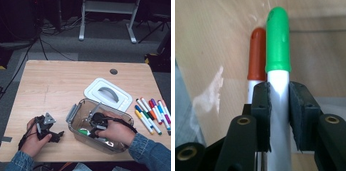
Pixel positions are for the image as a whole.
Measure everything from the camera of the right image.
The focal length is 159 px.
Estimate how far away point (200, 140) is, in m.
0.164
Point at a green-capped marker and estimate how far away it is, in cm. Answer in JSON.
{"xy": [277, 51], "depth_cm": 10.7}
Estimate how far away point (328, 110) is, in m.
0.140
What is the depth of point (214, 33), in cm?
16.3
